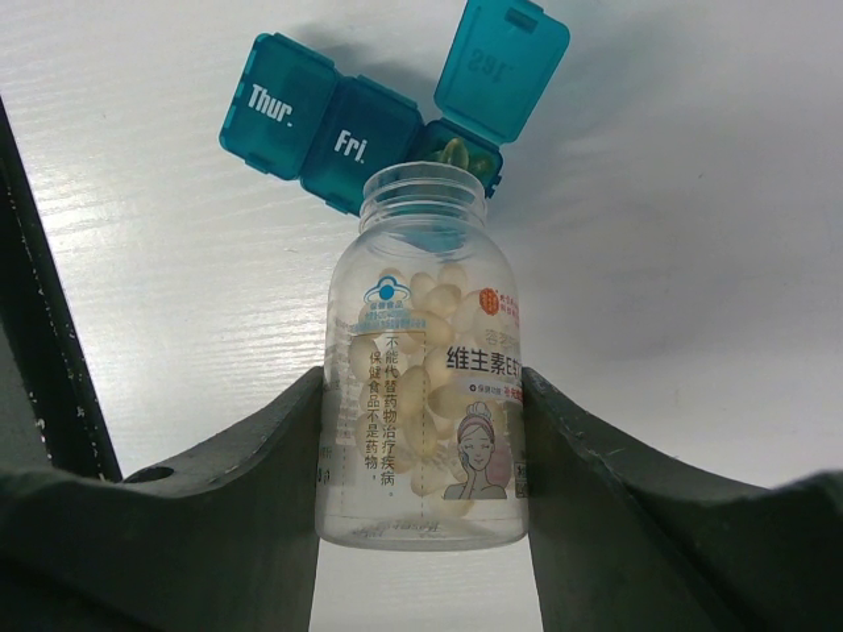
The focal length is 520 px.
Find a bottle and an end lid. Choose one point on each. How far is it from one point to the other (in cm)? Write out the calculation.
Bottle: pixel (423, 470), depth ≈ 10.5 cm
End lid: pixel (507, 49), depth ≈ 13.6 cm
Gap across the image ≈ 10.5 cm
Depth gap = 13.6 - 10.5 = 3.1 cm
Straight-line distance = √(gap across the image² + depth gap²) = √(10.5² + 3.1²) = 10.9 cm
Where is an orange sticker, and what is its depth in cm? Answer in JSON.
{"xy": [490, 303], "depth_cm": 12.2}
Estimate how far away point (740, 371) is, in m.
0.192
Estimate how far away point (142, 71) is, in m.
0.187
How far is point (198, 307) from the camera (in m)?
0.209
